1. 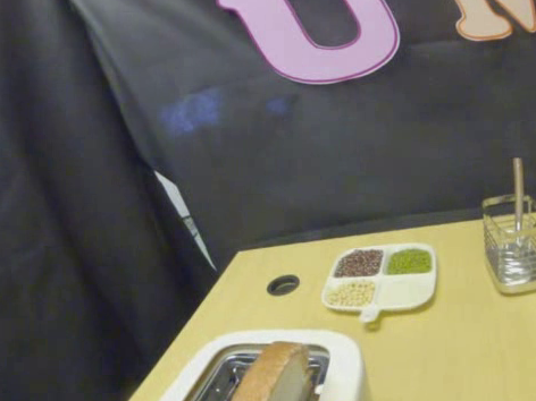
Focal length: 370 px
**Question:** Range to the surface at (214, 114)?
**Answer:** 793 mm

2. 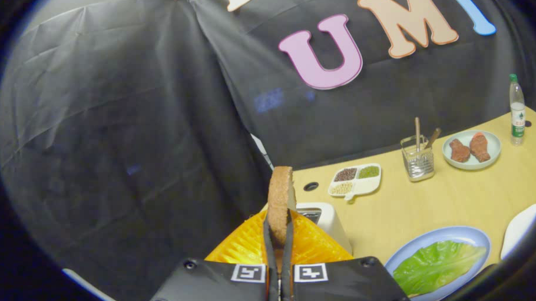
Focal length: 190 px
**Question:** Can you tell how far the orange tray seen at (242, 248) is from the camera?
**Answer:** 92 mm

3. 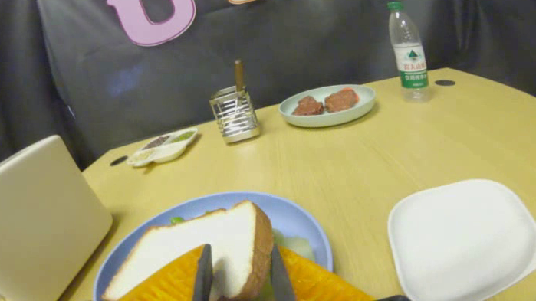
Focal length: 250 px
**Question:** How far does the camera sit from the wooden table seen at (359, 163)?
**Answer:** 314 mm

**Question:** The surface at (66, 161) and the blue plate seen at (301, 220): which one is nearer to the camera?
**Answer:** the blue plate seen at (301, 220)

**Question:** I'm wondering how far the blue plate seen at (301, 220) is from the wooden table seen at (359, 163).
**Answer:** 152 mm

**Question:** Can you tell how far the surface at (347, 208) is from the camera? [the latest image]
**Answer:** 243 mm

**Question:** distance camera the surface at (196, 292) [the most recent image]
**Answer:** 89 mm

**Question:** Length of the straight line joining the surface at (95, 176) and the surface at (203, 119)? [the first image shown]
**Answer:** 270 mm

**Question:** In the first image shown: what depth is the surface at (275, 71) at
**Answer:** 729 mm

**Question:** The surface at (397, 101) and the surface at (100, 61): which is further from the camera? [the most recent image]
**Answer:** the surface at (100, 61)

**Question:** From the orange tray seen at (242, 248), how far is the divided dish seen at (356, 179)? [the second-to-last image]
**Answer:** 549 mm

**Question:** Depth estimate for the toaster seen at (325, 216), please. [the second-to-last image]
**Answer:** 249 mm

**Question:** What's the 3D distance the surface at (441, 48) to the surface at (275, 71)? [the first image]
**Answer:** 341 mm

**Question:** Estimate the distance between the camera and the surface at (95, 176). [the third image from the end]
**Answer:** 713 mm

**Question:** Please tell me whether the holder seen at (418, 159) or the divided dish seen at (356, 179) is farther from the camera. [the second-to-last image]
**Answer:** the divided dish

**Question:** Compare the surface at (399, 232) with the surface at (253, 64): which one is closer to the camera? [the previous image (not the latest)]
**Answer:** the surface at (399, 232)

